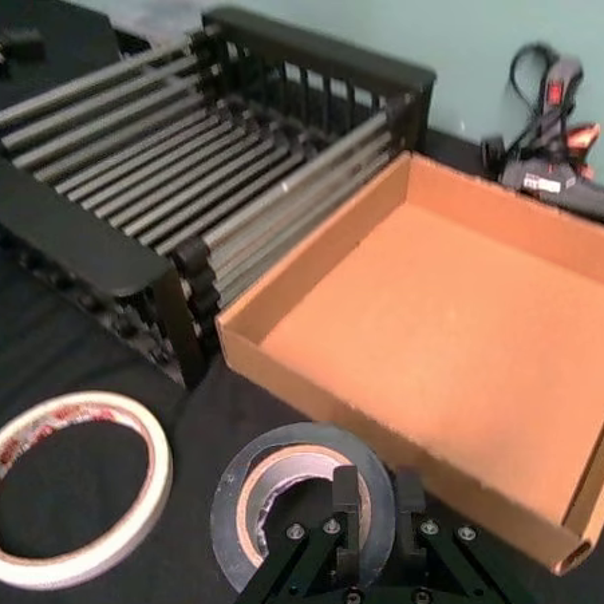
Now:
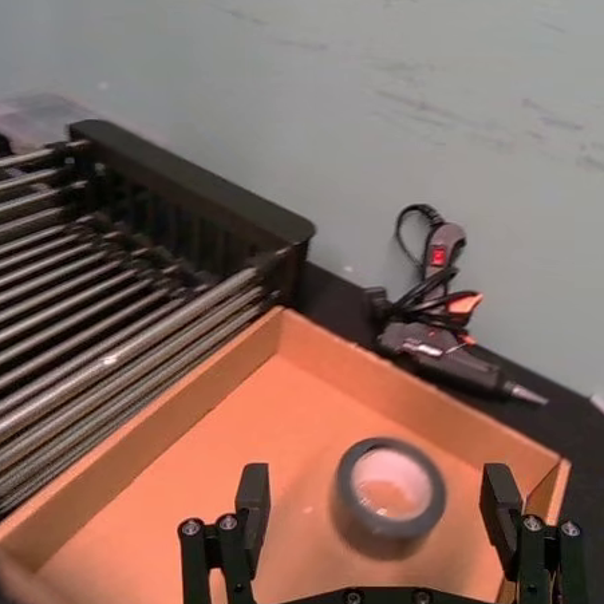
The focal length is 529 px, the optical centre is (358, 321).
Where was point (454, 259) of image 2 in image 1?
[571, 93]
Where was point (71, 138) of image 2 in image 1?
[204, 24]
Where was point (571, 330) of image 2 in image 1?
out of view
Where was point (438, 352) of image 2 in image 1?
[558, 187]
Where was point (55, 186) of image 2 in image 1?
[197, 74]
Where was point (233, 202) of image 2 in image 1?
[359, 60]
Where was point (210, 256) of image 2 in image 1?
[338, 120]
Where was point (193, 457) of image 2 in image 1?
[349, 280]
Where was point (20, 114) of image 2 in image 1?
[152, 15]
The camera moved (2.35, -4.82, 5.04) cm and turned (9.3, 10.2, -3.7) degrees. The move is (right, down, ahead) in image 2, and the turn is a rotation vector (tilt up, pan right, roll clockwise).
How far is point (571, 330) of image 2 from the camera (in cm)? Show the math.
In image 1: out of view, so can't triangulate
Depth by eye ≈ 37.6 cm
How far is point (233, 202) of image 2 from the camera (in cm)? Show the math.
In image 1: (359, 60)
Lens distortion: small
Without the rotation = (359, 60) rotated by (-9.3, -10.2, 3.7) degrees = (280, 155)
Parallax in x = 280 - 233 = 47 px
Pixels from centre = 280 - 358 = -78 px
Depth = (focal length · move right - pixels from centre · move ahead) / parallax = (529 · 2.35 - (-78) · 5.04) / 47 = (1243.15 - (-393.12)) / 47 = 1636.27 / 47 = 34.8 cm
